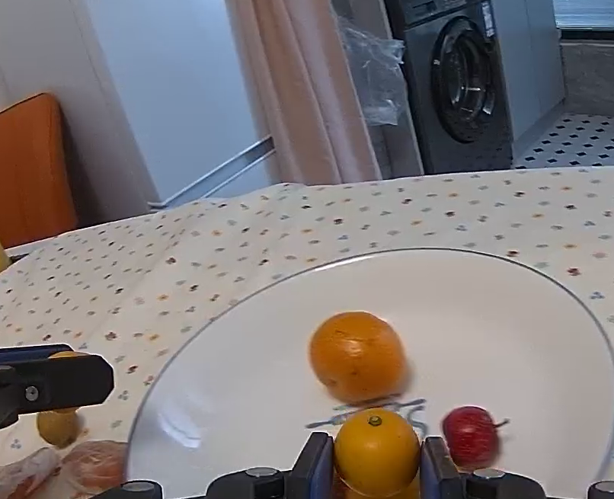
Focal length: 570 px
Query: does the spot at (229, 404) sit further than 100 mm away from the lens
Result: Yes.
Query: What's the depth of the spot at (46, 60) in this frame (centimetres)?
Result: 108.8 cm.
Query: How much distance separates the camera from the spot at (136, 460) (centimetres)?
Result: 22.0 cm.
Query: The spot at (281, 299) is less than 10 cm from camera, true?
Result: No.
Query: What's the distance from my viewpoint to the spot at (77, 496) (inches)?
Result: 10.3 in.
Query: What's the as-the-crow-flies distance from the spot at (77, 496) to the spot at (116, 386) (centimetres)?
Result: 8.5 cm.
